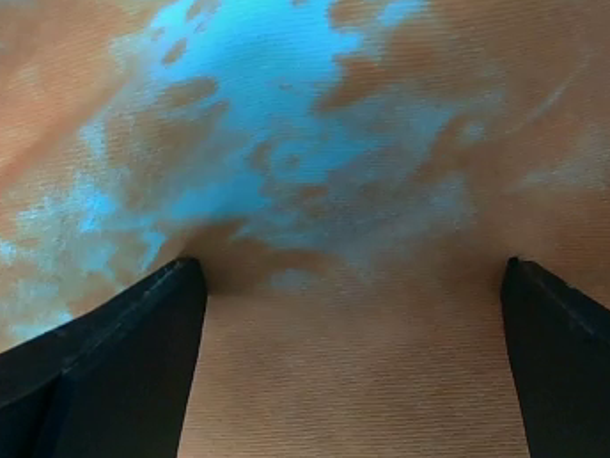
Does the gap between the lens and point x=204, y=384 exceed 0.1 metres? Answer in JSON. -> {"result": true}
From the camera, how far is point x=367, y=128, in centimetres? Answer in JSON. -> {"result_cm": 13.1}
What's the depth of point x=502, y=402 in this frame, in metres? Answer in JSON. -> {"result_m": 0.152}
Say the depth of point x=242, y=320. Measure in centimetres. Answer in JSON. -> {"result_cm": 15.3}
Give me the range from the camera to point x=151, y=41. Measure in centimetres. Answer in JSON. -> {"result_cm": 13.0}
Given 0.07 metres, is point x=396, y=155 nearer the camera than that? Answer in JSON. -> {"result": false}
